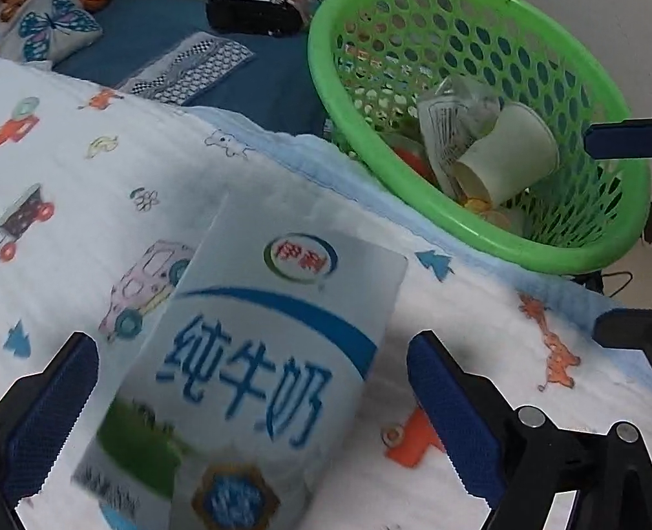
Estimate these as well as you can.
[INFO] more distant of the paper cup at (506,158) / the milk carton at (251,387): the paper cup
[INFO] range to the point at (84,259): 157 mm
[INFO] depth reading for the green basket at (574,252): 180 mm
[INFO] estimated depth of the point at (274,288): 115 mm
